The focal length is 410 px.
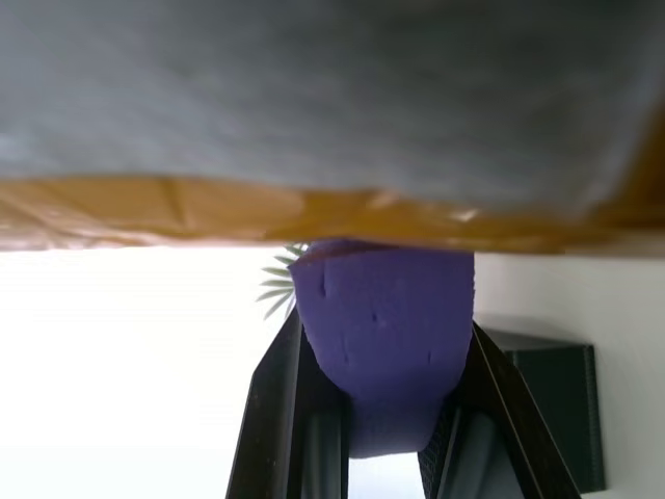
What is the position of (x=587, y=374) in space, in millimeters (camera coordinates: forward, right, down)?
(355, 224, 108)

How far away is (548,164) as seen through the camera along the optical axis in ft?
0.200

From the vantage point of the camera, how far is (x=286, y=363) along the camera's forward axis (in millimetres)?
60

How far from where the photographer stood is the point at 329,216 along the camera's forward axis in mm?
67

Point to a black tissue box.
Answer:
[550, 415]

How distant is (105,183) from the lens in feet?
0.212

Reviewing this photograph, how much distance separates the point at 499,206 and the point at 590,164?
0.014 m

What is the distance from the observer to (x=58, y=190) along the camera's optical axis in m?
0.068

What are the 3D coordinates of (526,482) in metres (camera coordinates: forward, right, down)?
(0.054, 0.026, 0.031)

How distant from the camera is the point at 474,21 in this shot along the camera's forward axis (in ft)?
0.175

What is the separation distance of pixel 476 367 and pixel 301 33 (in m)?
0.053

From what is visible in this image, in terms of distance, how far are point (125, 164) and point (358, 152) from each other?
0.034m

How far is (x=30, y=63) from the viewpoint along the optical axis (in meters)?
0.067

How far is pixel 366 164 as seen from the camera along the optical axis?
6.1cm
